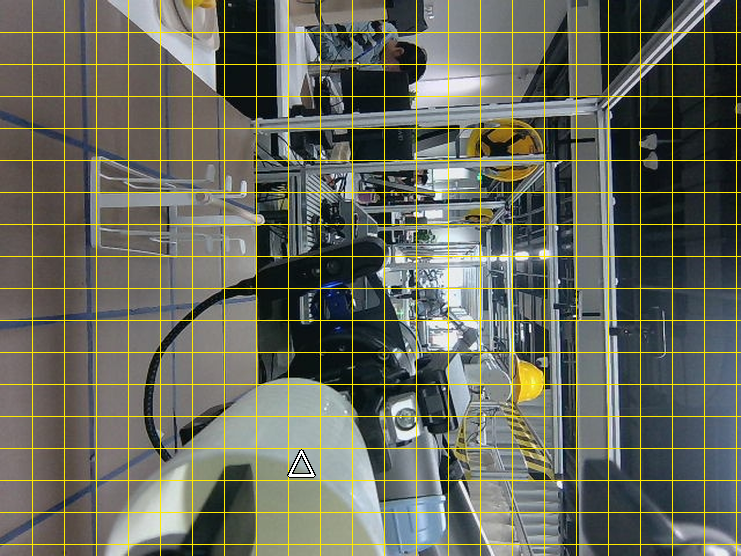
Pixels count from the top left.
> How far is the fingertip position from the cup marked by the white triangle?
Roughly 4.1 centimetres
